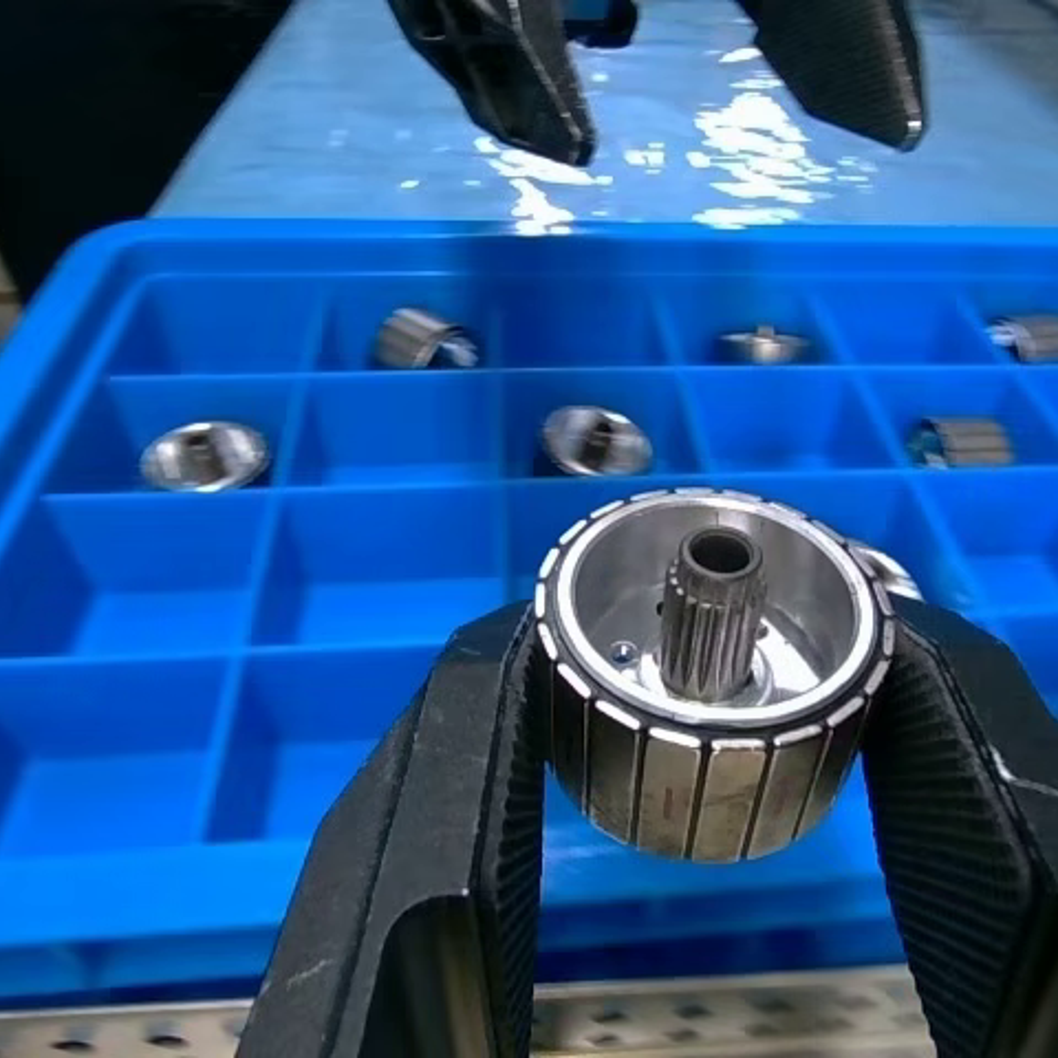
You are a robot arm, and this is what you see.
- Planning a pinch grasp on the metal rollers: how wide is it (centimetres)?
- 3.2 cm.
